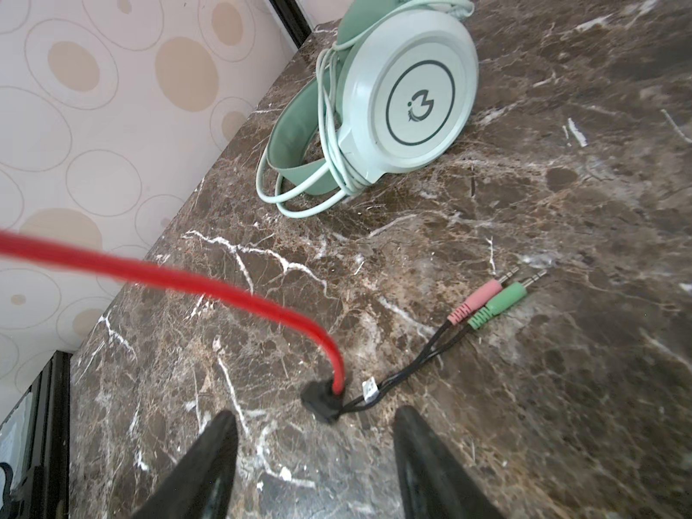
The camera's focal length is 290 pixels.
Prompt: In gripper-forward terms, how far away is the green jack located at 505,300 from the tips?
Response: 7.4 centimeters

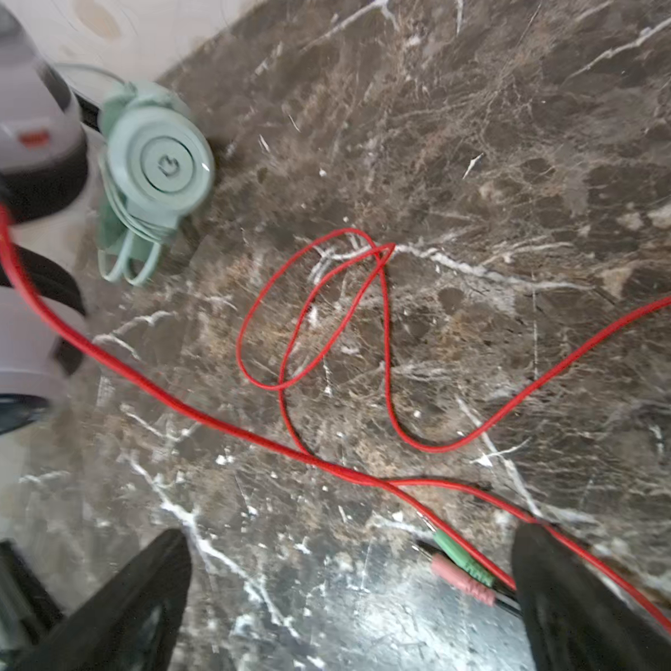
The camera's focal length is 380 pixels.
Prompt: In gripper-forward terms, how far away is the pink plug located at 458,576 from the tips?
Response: 5.9 centimeters

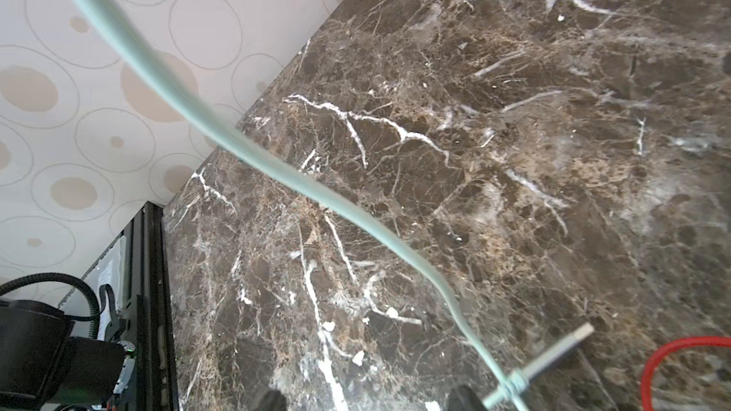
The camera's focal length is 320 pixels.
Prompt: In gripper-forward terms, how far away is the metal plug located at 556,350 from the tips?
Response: 6.4 centimeters

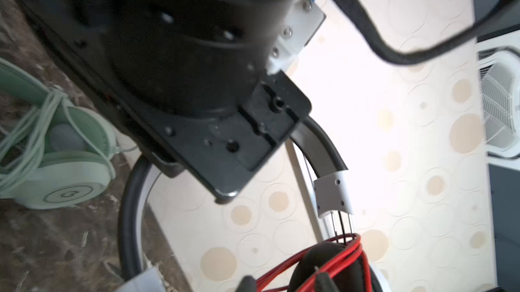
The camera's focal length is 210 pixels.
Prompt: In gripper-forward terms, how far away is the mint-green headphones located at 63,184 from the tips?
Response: 17.8 centimeters

